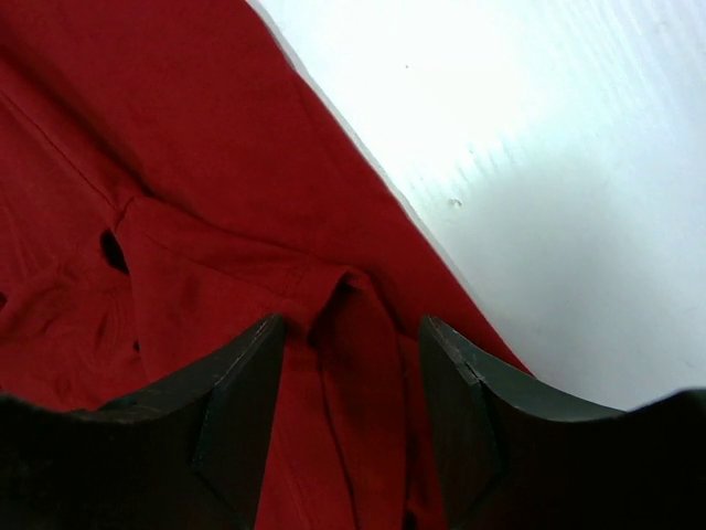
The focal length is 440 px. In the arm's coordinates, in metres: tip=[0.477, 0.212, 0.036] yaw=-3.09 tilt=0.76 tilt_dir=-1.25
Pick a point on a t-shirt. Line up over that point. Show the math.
T-shirt: at (167, 131)
Going straight down, the gripper lands at: (360, 313)
Gap right in the picture ≈ -0.084 m
Gap up in the picture ≈ 0.071 m
Picture right, in the arm's axes = (cos(yaw), sin(yaw)) = (cos(-3.09), sin(-3.09)) = (-0.999, -0.052)
Picture up, in the arm's axes = (-sin(yaw), cos(yaw)) = (0.052, -0.999)
Move = gap right × picture right + gap up × picture up = -0.084 × (-0.999, -0.052) + 0.071 × (0.052, -0.999) = (0.088, -0.067) m
Target = tip + move = (0.477, 0.212) + (0.088, -0.067) = (0.565, 0.145) m
Length of the move = √(0.088² + (-0.067)²) = 0.111 m
Lined up already (within 0.02 m)? 0.111 ≥ 0.02, so no
